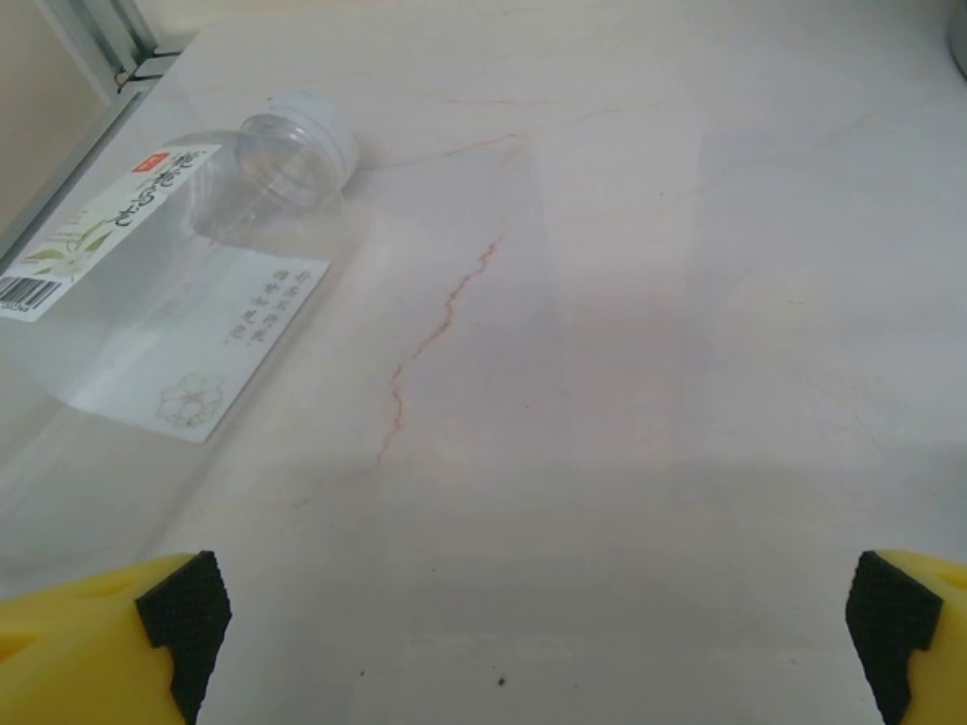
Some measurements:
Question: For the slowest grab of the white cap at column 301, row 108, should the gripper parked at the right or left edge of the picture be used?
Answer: Right.

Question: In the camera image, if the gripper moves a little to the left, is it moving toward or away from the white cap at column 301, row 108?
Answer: Toward.

